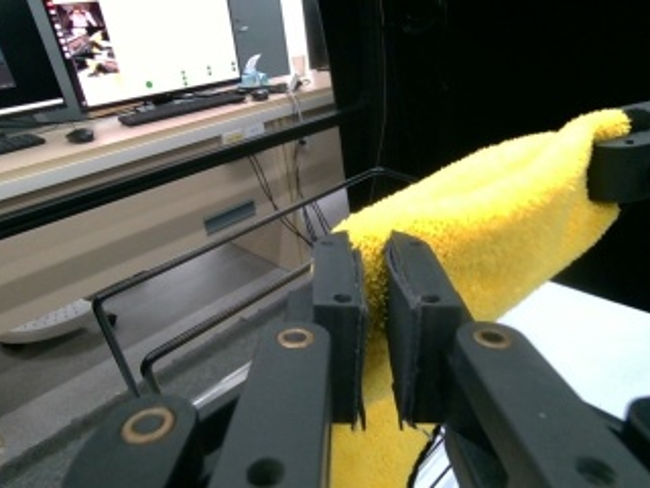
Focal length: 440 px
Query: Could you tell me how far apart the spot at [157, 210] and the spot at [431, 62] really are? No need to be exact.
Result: 3 ft
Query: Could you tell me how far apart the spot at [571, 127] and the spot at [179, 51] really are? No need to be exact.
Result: 6 ft
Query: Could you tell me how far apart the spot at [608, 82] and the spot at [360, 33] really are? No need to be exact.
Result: 2 ft
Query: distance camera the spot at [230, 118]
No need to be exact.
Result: 5 ft
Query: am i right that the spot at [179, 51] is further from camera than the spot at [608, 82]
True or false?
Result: True
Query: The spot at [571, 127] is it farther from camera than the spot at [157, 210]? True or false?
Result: False
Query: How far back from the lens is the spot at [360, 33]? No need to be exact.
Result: 4 ft
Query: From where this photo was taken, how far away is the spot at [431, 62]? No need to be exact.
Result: 5 ft
